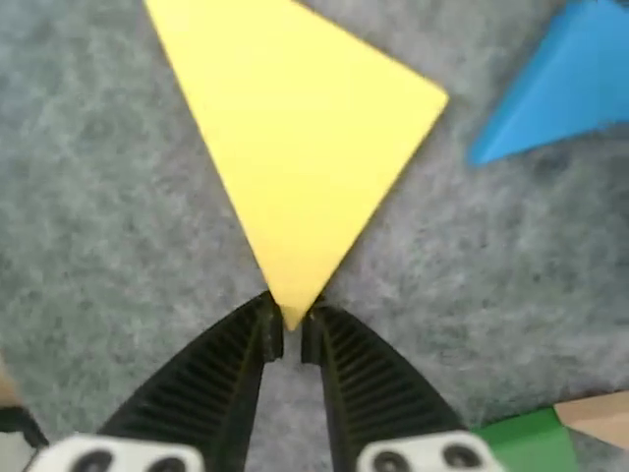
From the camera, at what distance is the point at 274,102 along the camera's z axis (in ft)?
0.314

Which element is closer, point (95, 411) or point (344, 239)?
point (344, 239)

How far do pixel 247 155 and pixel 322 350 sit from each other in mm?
50

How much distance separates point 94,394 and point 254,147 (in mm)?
93

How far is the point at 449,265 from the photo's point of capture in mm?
115

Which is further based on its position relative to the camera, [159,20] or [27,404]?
[27,404]

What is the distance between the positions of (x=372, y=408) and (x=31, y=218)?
0.302 feet

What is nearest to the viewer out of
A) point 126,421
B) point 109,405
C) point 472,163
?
point 126,421

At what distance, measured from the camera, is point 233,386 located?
0.300ft

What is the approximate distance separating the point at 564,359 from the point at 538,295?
25 millimetres

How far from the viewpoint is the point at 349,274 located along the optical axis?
0.385ft

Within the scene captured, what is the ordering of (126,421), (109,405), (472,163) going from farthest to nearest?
(109,405), (472,163), (126,421)

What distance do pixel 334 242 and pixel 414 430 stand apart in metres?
0.045

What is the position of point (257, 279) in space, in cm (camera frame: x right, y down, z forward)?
(-1.3, 1.3, 11.6)

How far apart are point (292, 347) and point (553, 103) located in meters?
0.088

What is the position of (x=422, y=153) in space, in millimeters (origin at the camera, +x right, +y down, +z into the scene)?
(26, -18, 103)

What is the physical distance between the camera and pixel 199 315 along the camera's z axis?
4.81 inches

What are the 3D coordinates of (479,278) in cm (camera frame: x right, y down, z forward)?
(4.4, 1.2, 11.7)

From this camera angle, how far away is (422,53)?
0.092m

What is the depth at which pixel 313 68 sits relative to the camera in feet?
0.303

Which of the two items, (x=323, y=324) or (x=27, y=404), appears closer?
(x=323, y=324)

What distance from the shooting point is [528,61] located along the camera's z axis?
9.2 centimetres

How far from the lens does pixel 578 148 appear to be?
0.102 meters
